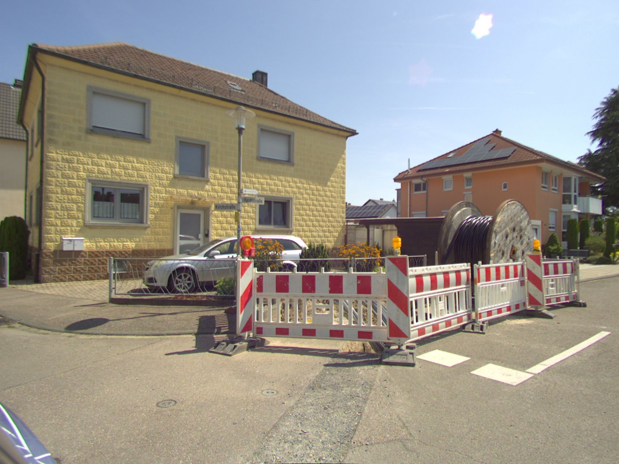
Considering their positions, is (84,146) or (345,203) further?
(345,203)

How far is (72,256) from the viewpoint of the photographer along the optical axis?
39.5 ft

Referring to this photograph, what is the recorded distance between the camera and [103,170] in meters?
12.6

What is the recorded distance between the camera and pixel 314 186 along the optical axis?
710 inches

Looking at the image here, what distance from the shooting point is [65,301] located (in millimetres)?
8945

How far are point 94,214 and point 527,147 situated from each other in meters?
28.6

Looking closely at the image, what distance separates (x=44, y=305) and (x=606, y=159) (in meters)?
50.2

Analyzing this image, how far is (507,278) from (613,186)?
4048 centimetres

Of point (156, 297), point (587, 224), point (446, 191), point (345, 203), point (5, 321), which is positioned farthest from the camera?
point (446, 191)

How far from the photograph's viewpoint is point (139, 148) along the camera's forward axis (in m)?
13.3

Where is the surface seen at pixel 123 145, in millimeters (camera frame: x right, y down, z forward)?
(-6183, -2776, 12933)

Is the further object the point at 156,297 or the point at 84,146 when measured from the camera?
the point at 84,146

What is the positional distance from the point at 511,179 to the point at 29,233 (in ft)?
93.7

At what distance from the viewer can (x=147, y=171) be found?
13.4 m

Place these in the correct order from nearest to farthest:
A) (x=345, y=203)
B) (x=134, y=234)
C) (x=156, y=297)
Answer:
1. (x=156, y=297)
2. (x=134, y=234)
3. (x=345, y=203)

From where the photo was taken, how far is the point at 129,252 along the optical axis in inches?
513

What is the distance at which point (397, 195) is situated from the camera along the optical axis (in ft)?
131

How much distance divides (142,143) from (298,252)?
671cm

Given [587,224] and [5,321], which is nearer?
[5,321]

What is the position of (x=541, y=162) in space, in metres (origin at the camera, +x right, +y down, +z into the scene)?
(15.62, -4.52, 25.62)

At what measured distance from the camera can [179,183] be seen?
14.1m

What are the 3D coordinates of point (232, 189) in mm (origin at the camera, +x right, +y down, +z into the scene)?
(-3054, -1653, 15430)

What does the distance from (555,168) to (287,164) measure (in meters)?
21.3
